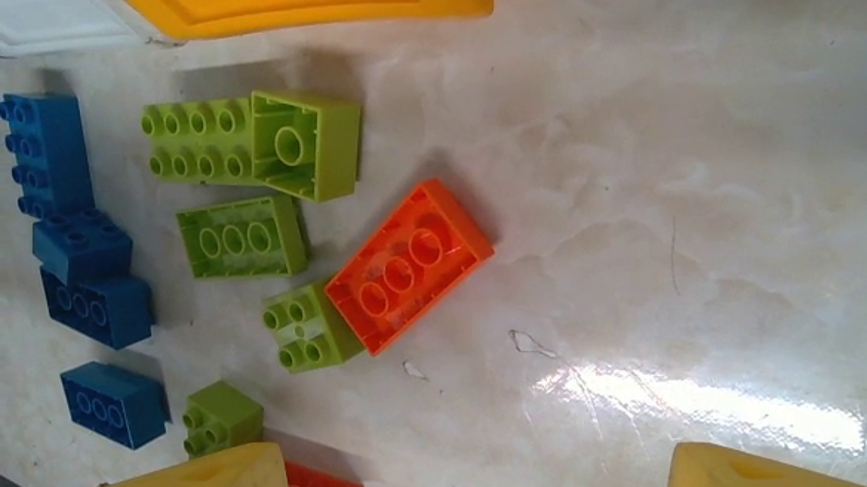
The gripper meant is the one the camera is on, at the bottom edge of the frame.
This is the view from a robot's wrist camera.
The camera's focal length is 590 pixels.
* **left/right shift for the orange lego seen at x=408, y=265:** left 2.2cm
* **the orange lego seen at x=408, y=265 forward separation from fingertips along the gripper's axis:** 10.4cm
